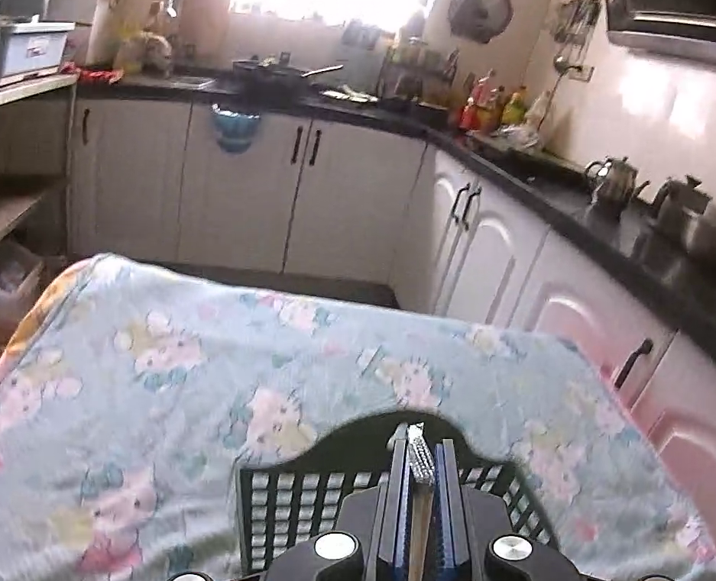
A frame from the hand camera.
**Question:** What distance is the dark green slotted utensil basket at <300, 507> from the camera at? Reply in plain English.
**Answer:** The distance between the lens and the dark green slotted utensil basket at <300, 507> is 0.25 m.

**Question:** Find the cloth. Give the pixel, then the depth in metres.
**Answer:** <117, 408>, 0.40 m

